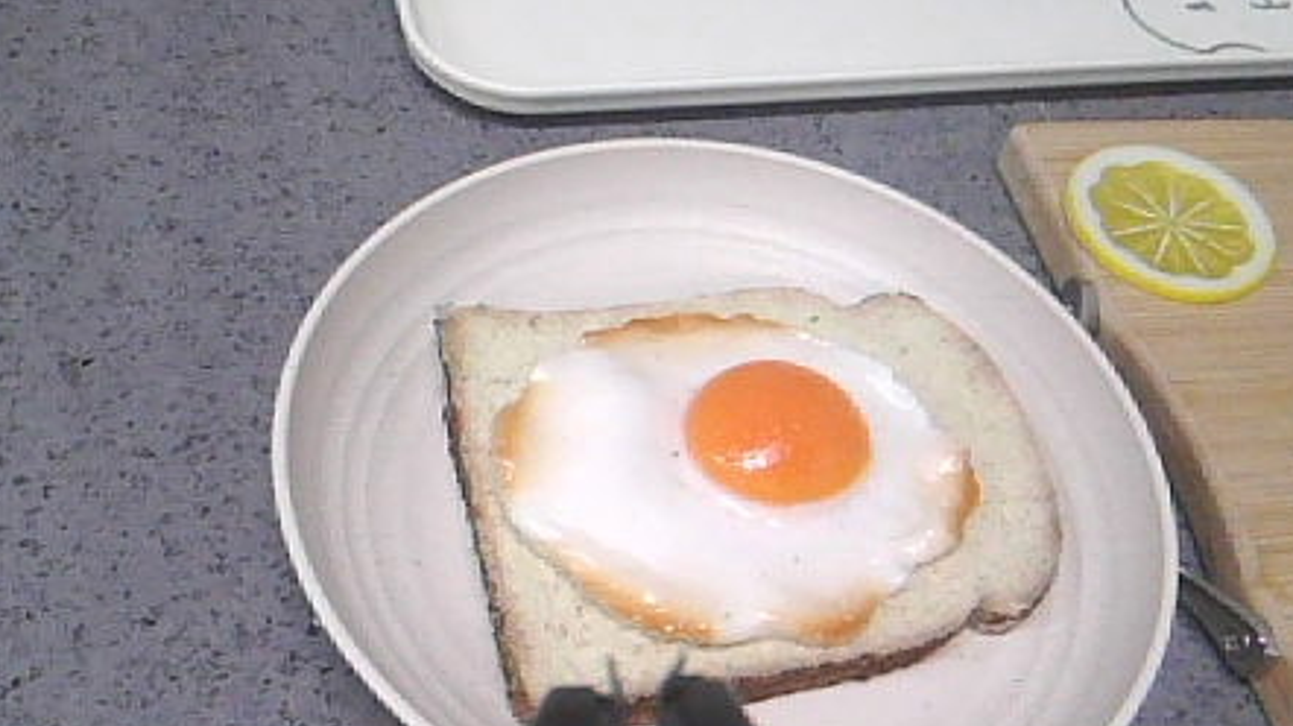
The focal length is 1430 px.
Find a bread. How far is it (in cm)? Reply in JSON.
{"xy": [557, 636], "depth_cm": 28.8}
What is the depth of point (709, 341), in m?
0.333
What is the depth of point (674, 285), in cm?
37.3
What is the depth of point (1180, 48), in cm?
49.0
